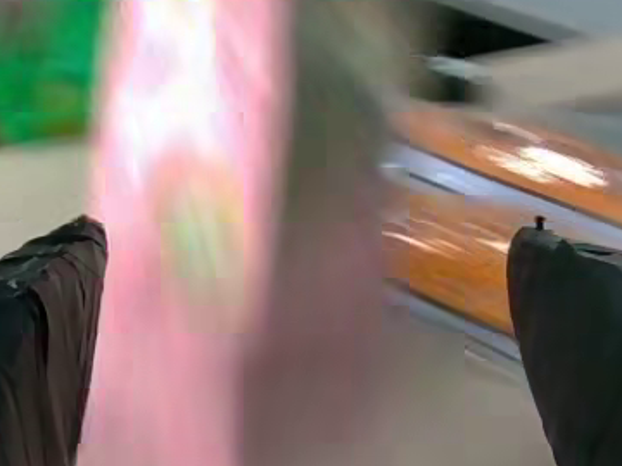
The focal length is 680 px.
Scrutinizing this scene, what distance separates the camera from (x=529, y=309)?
0.098 m

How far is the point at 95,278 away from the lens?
9.4cm

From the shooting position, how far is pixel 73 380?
0.267ft

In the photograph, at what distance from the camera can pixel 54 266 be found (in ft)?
0.256

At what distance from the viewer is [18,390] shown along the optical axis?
0.064 m

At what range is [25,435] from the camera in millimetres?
66

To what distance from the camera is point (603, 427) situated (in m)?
0.079

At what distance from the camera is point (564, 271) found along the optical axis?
8.9 cm

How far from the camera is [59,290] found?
7.8 centimetres
